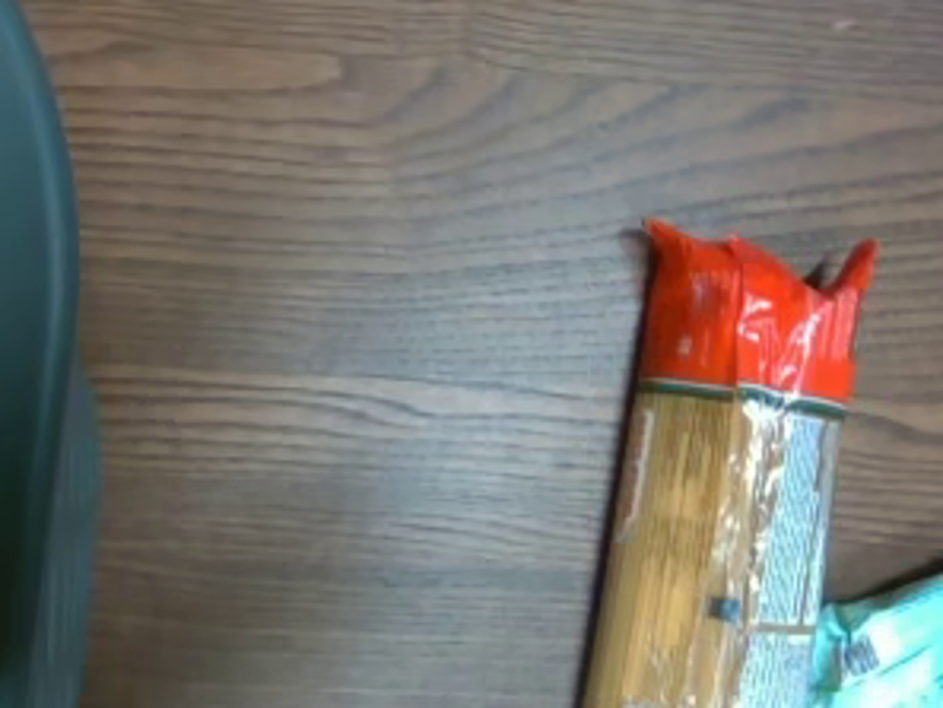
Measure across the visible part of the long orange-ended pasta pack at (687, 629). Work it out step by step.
Real span ≈ 7.5 cm
Edges: (599, 616), (810, 648)
Span in pixels = sqrt((810 - 599)^2 + (648 - 616)^2) = 213 px
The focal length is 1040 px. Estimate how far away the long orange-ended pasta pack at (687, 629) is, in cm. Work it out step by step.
Depth = focal length * real span / span in pixels = 1040 * 7.5 / 213 = 36.6 cm
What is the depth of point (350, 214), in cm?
39.6
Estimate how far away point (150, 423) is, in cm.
39.1
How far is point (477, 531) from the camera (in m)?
0.402
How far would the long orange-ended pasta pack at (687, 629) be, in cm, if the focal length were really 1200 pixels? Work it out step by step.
Depth = focal length * real span / span in pixels = 1200 * 7.5 / 213 = 42.3 cm
